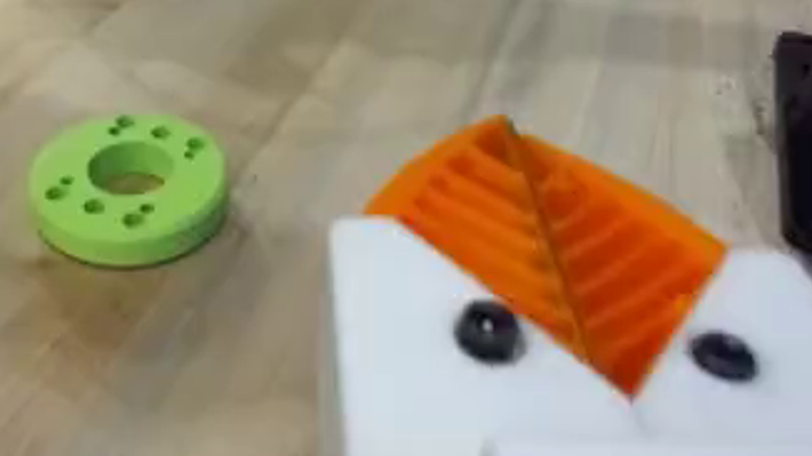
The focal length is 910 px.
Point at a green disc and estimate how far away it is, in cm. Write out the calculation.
Location: (130, 170)
Endpoints: (28, 190), (225, 190)
Size in pixels = 225 − 28 = 197 px
Physical size ≈ 8.5 cm
Distance from the camera = focal length × physical size / size in pixels = 910 × 8.5 / 197 = 39.3 cm
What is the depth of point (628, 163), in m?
0.461
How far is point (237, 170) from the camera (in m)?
0.443
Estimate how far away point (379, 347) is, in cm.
10.8
